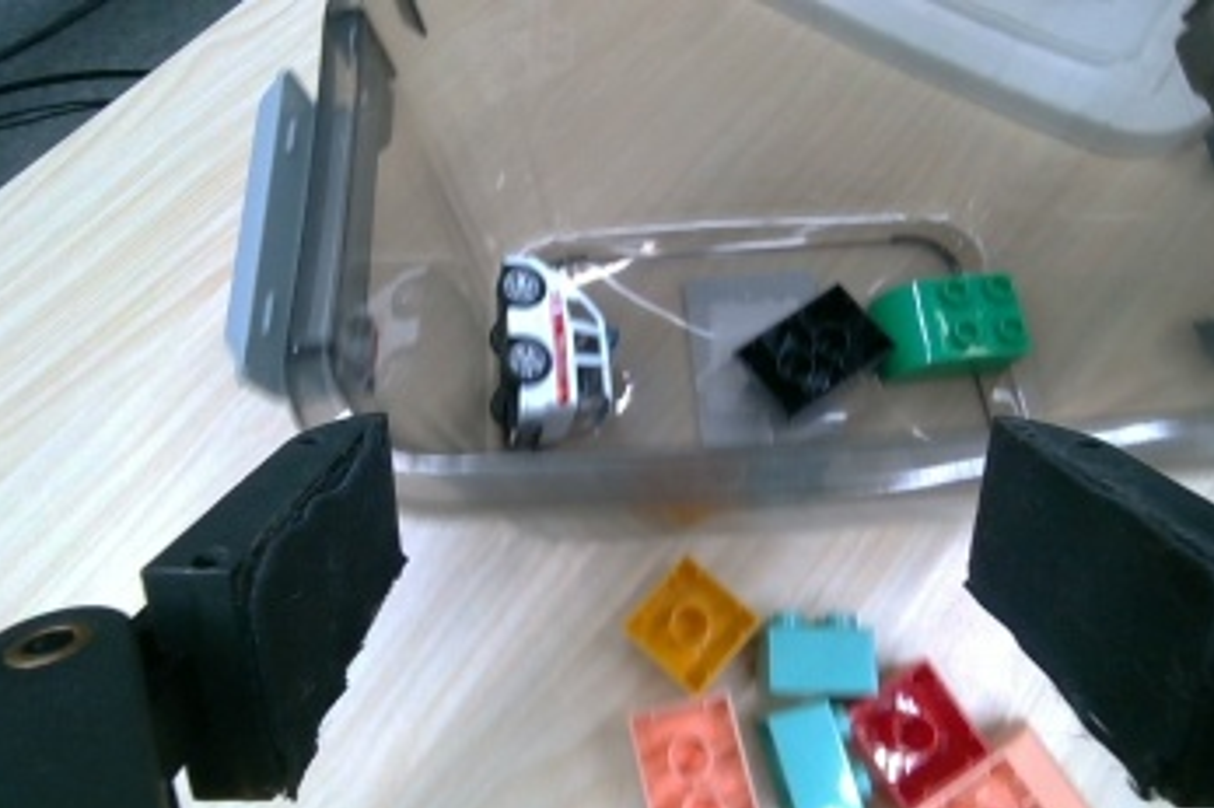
- width of the green brick at (949, 320): 0.047 metres
- the green brick at (949, 320) depth estimate: 0.270 metres
